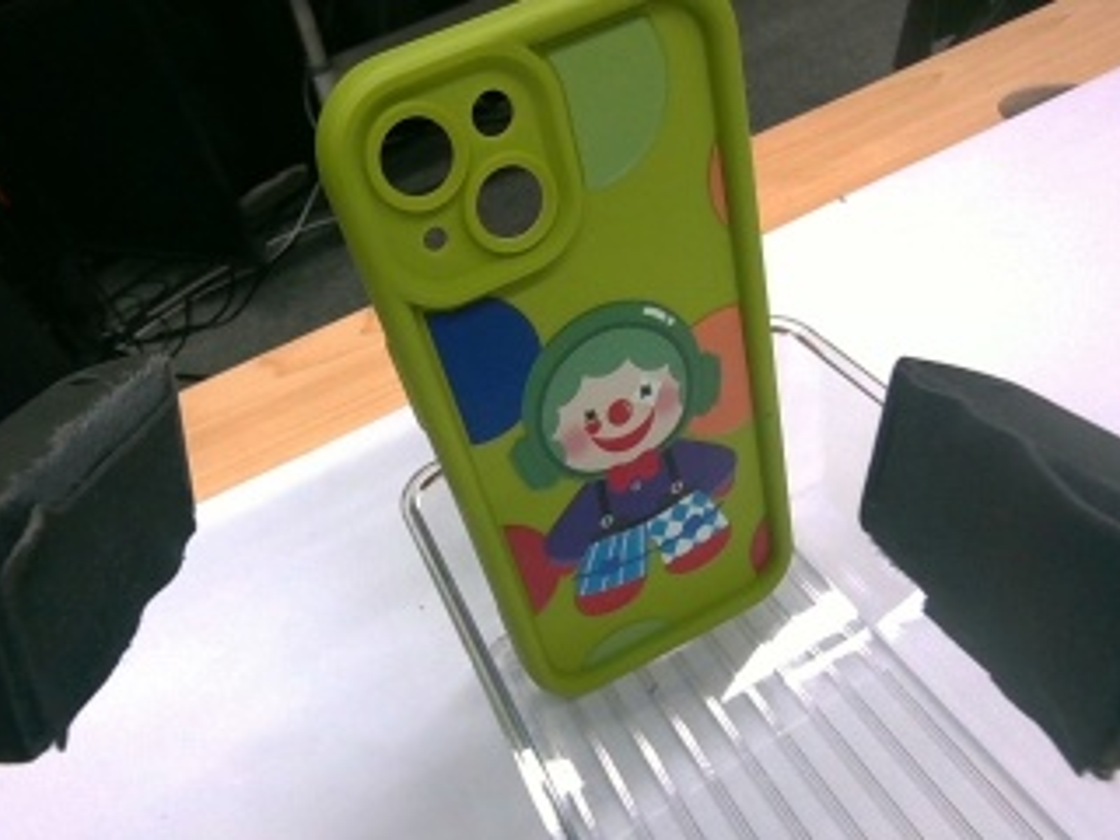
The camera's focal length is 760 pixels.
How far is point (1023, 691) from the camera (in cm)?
7.5
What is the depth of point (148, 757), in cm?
21.2
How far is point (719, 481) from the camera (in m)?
0.176
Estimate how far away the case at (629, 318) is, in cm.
15.2
